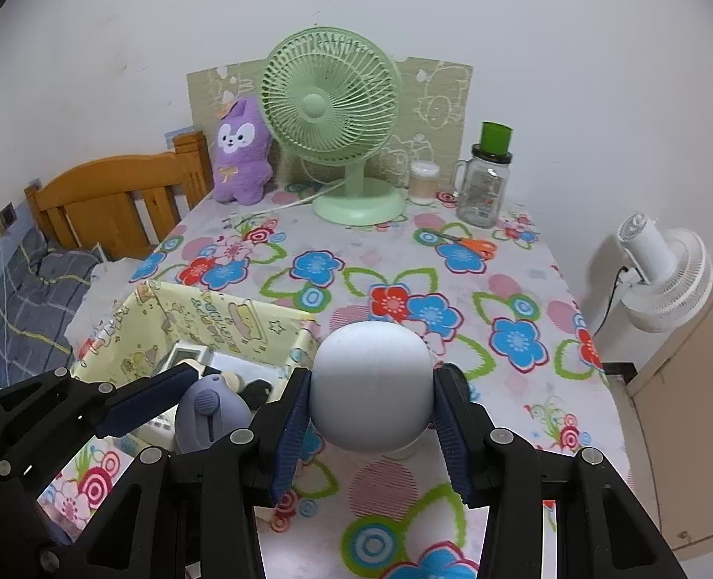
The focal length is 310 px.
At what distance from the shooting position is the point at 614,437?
0.770 ft

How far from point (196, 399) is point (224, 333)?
17.4cm

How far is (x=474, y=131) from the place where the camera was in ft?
1.816

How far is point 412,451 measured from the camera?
0.256m

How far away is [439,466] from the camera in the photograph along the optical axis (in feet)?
0.797

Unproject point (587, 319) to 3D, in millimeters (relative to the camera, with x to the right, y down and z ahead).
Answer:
(767, 94, 834)

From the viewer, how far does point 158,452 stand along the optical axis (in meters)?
0.066

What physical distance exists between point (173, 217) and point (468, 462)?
890 mm

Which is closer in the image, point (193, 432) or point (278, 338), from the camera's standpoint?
point (193, 432)

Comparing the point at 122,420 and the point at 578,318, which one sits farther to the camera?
the point at 578,318

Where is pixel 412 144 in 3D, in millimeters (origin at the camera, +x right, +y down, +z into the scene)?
(114, -301, 596)

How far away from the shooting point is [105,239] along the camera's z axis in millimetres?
799

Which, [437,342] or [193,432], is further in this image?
[437,342]

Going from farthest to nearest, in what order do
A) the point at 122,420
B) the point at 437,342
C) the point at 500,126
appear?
the point at 500,126, the point at 437,342, the point at 122,420

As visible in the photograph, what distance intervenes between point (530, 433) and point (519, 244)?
353mm

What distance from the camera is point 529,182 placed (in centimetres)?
60.0

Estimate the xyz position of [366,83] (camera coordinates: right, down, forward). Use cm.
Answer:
(1.0, -26.2, 33.7)

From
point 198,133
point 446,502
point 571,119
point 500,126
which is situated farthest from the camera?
point 198,133

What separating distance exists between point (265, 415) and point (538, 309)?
0.409m

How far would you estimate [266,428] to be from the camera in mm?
84

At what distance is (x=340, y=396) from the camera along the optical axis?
107 mm

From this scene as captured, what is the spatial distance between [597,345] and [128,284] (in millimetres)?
1444

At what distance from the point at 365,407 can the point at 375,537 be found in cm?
18.6
